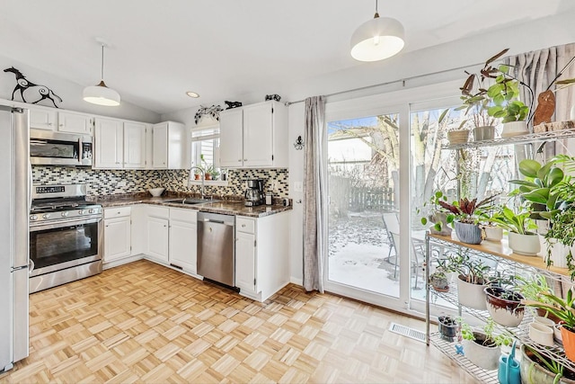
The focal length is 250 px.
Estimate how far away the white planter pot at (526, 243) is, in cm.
127.0
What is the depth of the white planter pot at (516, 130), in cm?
135.9
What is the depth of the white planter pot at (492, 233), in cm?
156.5
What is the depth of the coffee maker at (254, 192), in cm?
326.0
